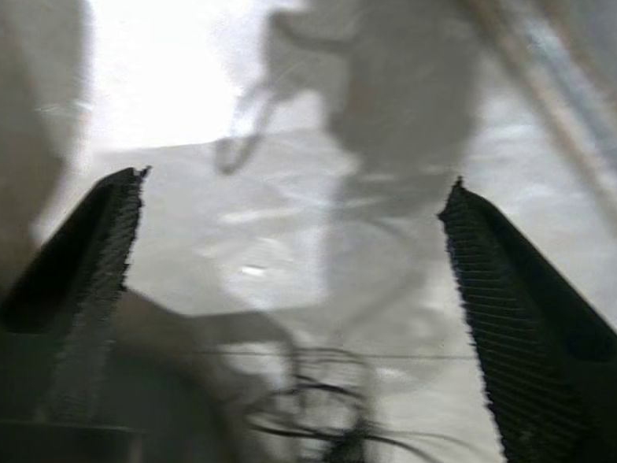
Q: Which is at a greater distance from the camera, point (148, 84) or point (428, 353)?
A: The farther one is point (428, 353).
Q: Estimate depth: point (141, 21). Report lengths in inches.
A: 14.4 in.
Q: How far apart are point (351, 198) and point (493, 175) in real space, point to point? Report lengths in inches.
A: The distance is about 4.8 in.
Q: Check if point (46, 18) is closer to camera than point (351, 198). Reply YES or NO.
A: YES
